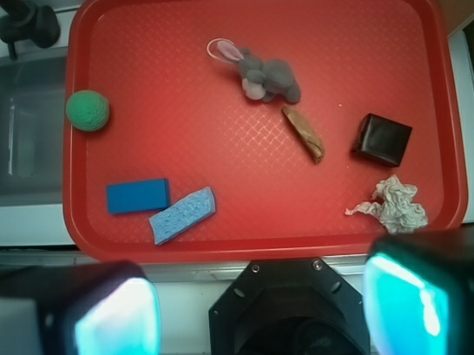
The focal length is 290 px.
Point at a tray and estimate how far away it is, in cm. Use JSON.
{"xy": [260, 16], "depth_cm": 30.8}
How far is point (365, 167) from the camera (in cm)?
29.4
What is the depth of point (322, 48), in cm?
30.6
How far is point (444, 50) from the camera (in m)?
0.295
